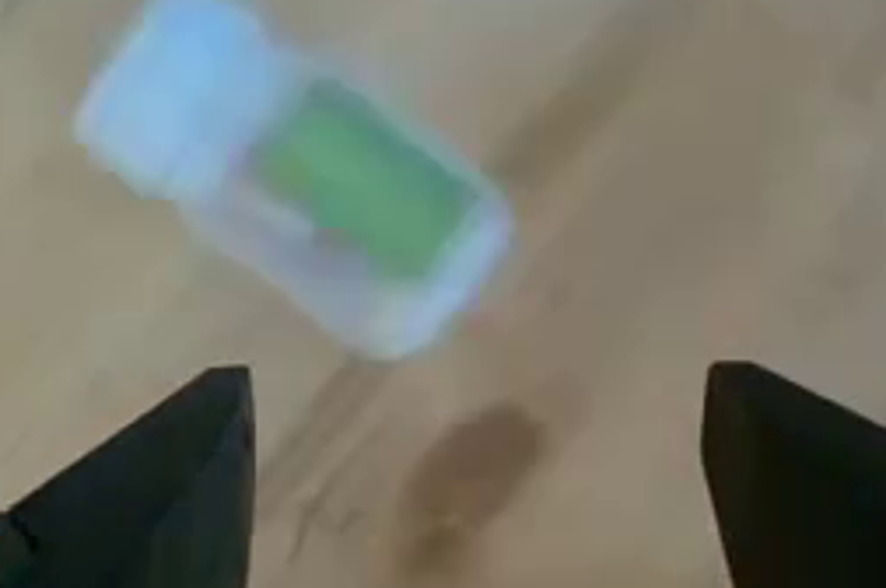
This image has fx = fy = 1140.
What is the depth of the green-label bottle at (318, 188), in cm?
16.5
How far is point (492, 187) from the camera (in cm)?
20.3
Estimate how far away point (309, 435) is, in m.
0.19
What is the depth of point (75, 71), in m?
0.18
